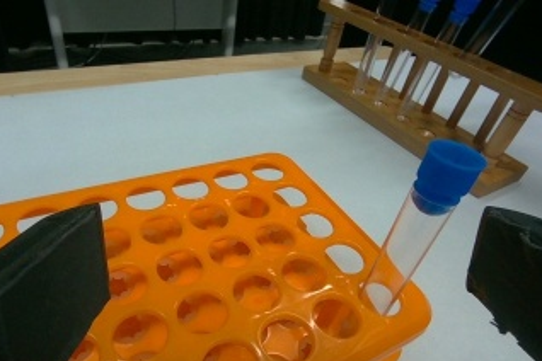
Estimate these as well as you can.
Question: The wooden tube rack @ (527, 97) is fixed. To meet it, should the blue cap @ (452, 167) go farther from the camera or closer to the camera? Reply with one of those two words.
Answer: farther

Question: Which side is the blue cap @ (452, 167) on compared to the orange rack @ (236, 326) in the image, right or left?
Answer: right

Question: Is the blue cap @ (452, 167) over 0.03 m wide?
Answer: no

